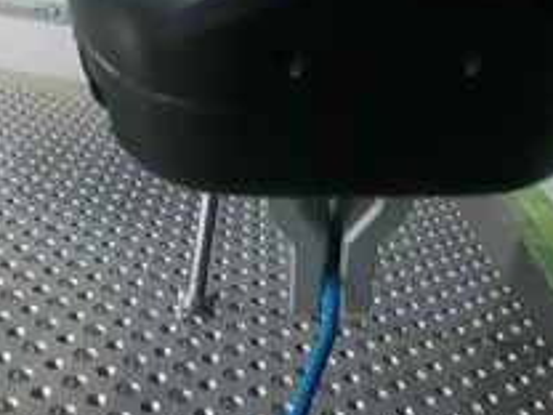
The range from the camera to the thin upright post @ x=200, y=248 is 36.4 cm.
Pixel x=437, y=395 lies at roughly 33.6 cm from the camera.
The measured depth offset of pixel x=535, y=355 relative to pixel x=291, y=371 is 5.3 cm.
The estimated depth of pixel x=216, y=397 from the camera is 30.5 cm.
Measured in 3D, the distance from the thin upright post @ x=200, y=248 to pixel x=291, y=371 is 7.1 cm.
